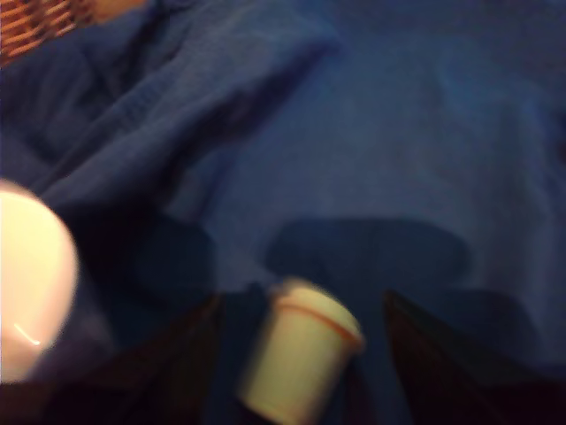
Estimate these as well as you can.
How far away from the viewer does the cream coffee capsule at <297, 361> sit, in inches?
5.3 in
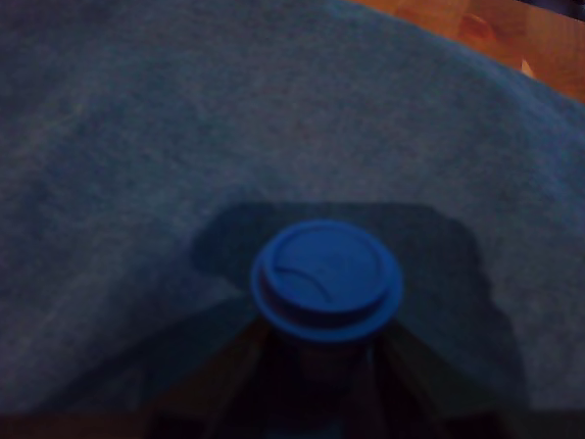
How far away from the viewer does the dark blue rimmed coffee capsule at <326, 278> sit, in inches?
3.9 in
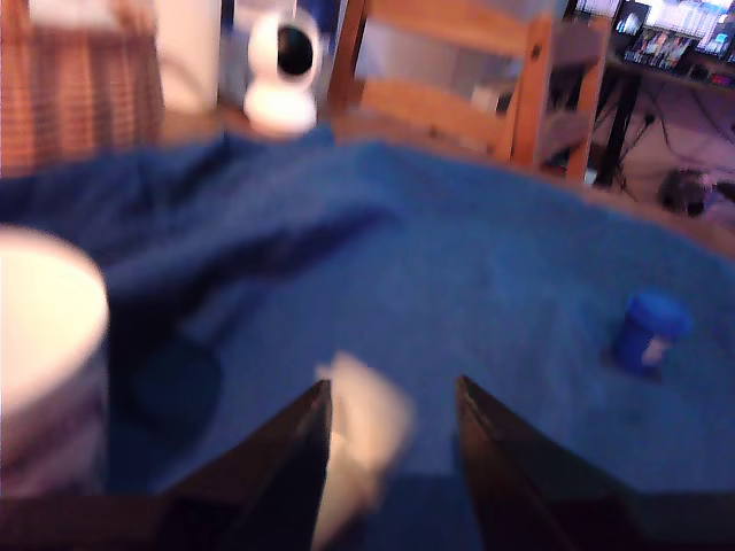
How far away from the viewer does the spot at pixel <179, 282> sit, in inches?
9.1 in
